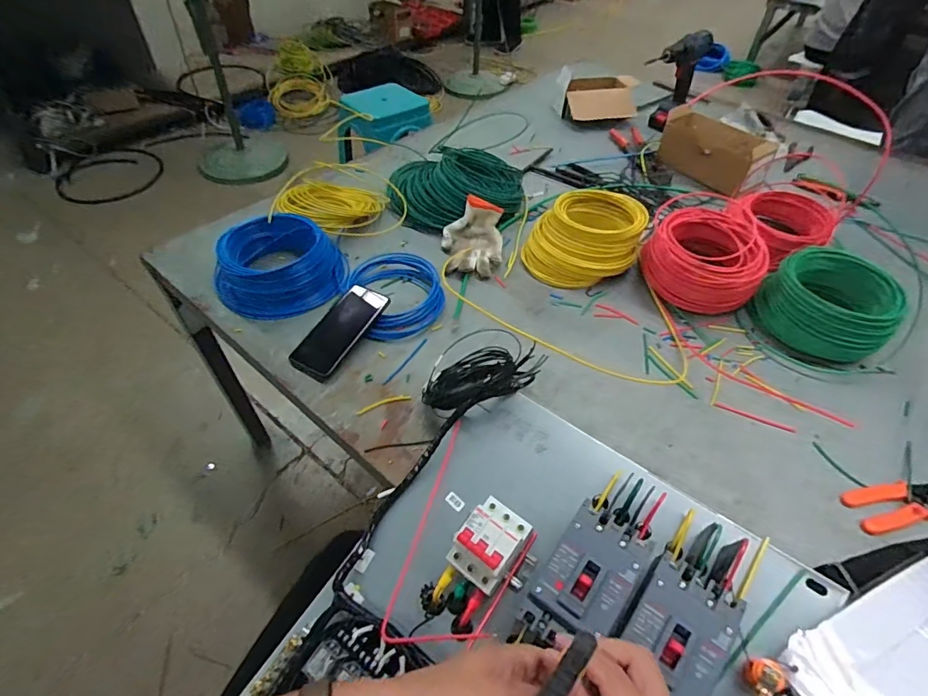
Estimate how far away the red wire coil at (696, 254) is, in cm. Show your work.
Edge pixels: (638, 260), (769, 260)
Real span across the view ≈ 22.2 cm
Span in pixels = 769 - 638 = 131 px
Focal length ≈ 480 px
Distance = focal length * real span / span in pixels = 480 * 22.2 / 131 = 81.3 cm
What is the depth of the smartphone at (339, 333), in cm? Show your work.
Edge pixels: (371, 290), (304, 373)
Real span across the view ≈ 15.9 cm
Span in pixels = sqrt((371 - 304)^2 + (373 - 290)^2) = 107 px
Distance = focal length * real span / span in pixels = 480 * 15.9 / 107 = 71.3 cm
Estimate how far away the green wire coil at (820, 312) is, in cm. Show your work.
Edge pixels: (771, 272), (883, 346)
Real span across the view ≈ 20.7 cm
Span in pixels = sqrt((883 - 771)^2 + (346 - 272)^2) = 134 px
Distance = focal length * real span / span in pixels = 480 * 20.7 / 134 = 74.1 cm
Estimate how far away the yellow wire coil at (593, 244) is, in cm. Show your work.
Edge pixels: (523, 244), (640, 244)
Real span across the view ≈ 21.0 cm
Span in pixels = 640 - 523 = 117 px
Distance = focal length * real span / span in pixels = 480 * 21.0 / 117 = 86.2 cm
